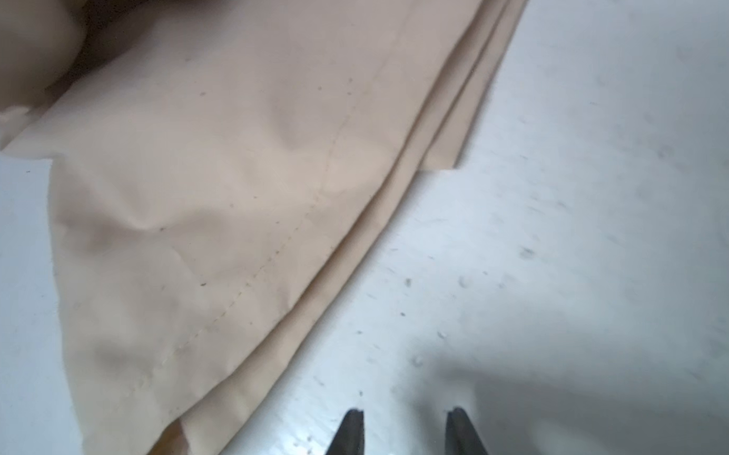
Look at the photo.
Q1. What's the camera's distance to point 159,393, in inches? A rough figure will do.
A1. 6 inches

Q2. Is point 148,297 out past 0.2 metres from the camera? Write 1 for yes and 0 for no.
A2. 0

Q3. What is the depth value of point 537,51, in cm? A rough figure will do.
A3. 12 centimetres

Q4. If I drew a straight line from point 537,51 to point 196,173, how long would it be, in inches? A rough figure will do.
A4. 6 inches

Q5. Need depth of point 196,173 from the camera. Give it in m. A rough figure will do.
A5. 0.16 metres

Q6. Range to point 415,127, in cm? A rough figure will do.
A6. 13 centimetres

